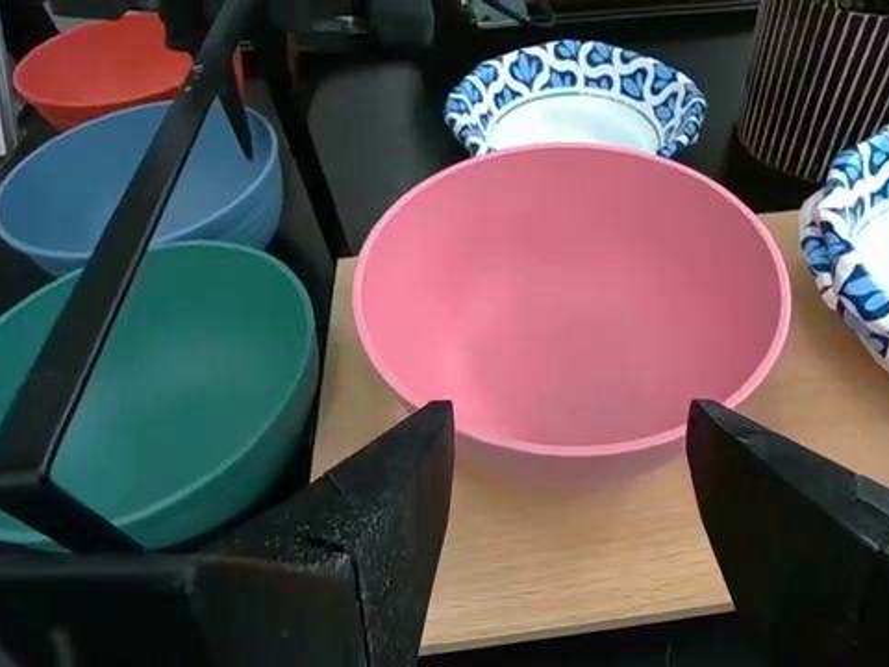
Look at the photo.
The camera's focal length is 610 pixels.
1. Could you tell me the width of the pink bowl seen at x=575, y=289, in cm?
around 14.1 cm
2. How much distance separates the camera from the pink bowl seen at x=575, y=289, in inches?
around 10.7 in
